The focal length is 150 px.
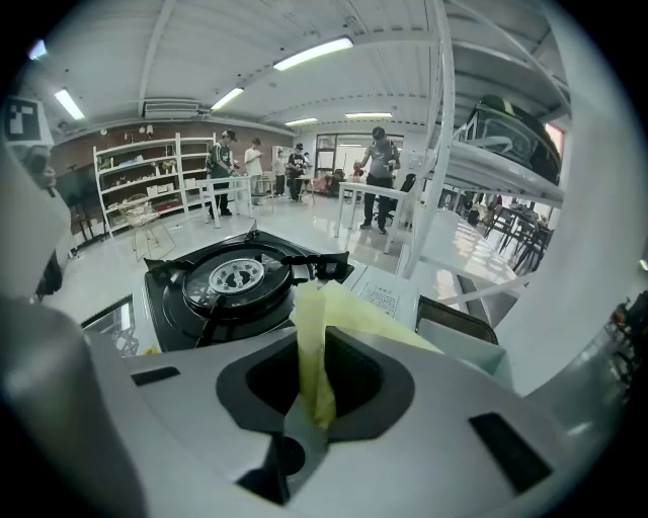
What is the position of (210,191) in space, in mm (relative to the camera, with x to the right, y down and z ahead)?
(-1676, -923, 1947)

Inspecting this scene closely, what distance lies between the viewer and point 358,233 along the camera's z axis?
7.917 feet

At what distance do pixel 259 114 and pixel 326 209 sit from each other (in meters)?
3.865

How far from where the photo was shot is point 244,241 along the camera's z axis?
0.237m

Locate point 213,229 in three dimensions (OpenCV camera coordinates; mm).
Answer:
(-1795, -385, 2250)

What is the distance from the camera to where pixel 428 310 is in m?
0.240

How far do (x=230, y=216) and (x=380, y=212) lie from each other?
2.937 metres

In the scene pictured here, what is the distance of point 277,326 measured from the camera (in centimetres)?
12.1

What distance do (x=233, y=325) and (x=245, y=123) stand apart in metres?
5.810

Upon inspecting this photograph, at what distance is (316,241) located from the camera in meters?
2.063

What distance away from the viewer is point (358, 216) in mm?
3231

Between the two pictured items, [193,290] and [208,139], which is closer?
[193,290]

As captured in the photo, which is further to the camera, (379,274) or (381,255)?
(381,255)

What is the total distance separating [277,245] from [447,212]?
2124mm

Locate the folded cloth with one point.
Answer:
(324, 325)

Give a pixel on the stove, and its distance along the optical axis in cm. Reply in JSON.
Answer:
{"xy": [228, 284], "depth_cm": 16.4}

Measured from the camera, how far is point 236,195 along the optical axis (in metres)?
2.842

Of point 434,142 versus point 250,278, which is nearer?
point 250,278

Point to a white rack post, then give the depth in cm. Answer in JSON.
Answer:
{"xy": [440, 153], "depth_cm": 34.5}

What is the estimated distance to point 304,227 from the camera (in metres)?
2.495
